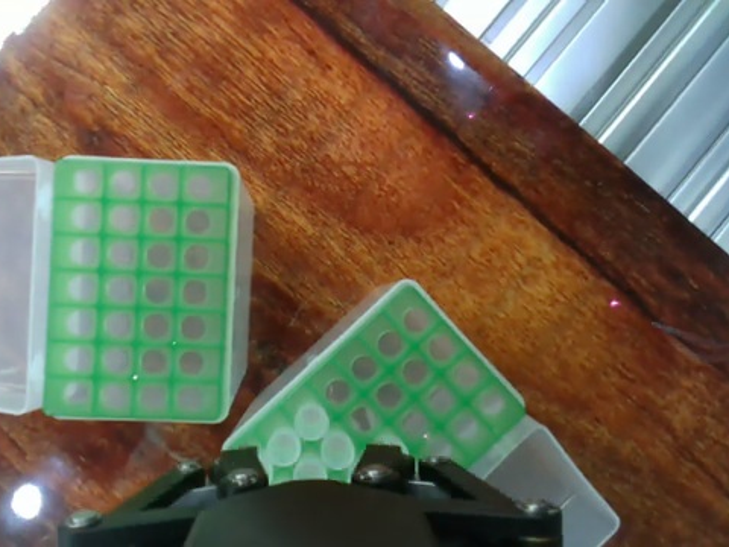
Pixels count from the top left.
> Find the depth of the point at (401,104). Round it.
About 18in.
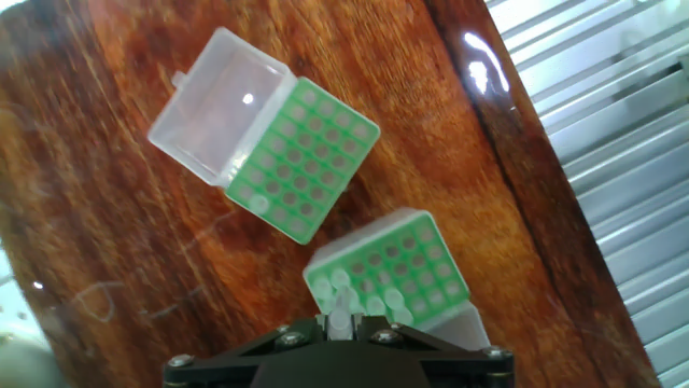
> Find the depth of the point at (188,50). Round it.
About 21in.
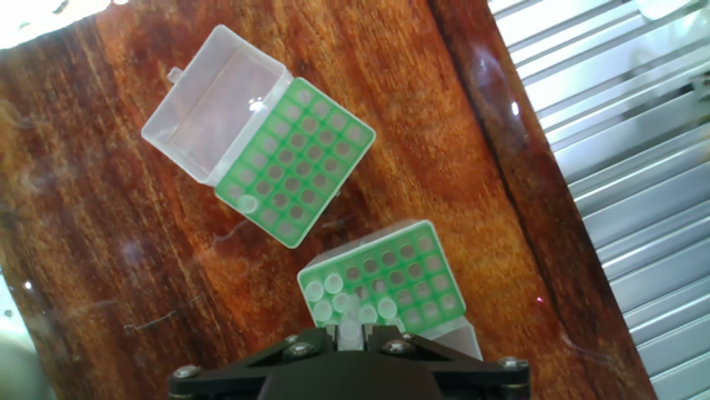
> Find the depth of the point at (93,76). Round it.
About 22in.
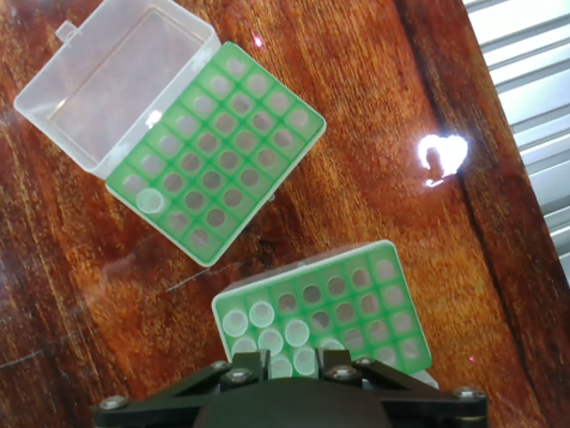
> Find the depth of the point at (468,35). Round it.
About 20in.
